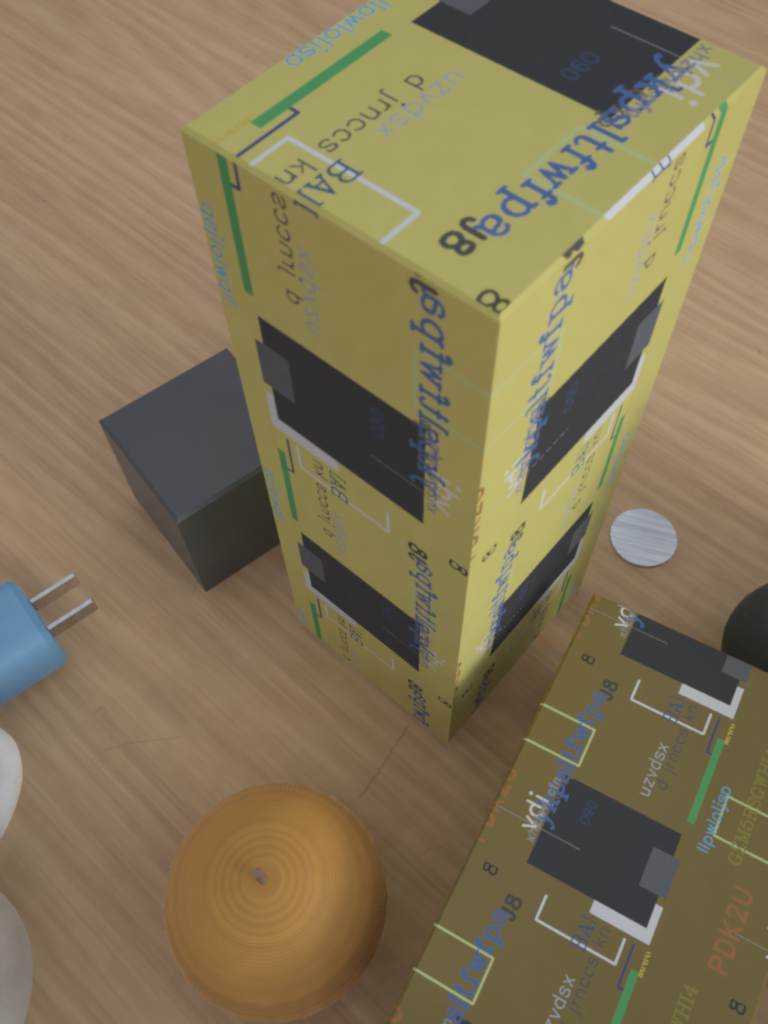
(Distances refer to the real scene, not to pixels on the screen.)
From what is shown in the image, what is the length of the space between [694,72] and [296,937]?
8.17 inches

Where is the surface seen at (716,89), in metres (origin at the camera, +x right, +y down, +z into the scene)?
(0.057, -0.072, 0.158)

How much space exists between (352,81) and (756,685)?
18.3 centimetres

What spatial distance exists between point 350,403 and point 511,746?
6.49 inches

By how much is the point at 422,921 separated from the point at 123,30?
484 mm

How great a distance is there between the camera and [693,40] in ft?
0.541

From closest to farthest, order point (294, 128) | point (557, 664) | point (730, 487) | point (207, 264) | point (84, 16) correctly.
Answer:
point (294, 128), point (557, 664), point (730, 487), point (207, 264), point (84, 16)

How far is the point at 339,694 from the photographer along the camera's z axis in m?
0.316

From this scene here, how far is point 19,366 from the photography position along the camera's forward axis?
39.4 centimetres

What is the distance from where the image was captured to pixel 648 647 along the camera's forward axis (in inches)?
10.04

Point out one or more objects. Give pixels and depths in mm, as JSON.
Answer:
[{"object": "box", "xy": [458, 306], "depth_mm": 137}]

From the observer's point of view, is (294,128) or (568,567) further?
(568,567)

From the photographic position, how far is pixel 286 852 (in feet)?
0.778

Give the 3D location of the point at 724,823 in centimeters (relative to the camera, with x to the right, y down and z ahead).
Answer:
(8.5, 7.7, 23.1)

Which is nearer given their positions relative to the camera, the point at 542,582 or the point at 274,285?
the point at 274,285

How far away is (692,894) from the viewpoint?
22.2cm

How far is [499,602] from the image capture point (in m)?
0.242

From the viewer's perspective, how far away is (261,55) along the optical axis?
502 millimetres
